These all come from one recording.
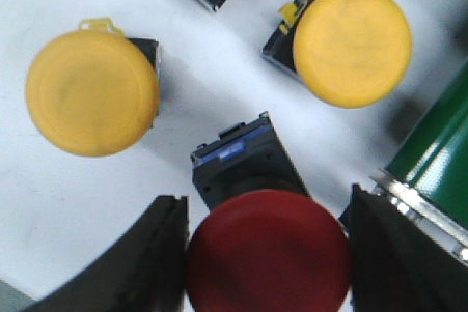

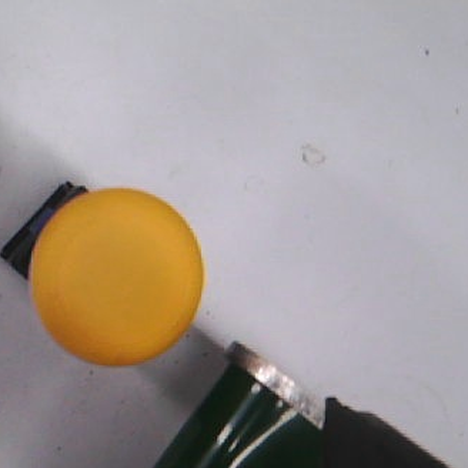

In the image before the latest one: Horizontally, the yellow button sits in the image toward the right.
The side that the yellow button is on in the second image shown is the left.
